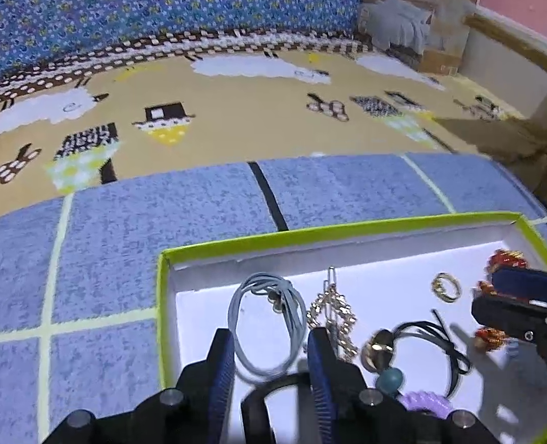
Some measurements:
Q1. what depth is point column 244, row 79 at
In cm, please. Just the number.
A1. 66.5

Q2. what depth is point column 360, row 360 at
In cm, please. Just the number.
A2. 14.4

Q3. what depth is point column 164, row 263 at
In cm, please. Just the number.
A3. 14.4

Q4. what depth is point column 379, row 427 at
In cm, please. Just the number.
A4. 6.0

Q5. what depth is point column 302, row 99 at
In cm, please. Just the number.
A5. 58.7

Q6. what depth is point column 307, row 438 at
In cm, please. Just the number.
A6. 11.3

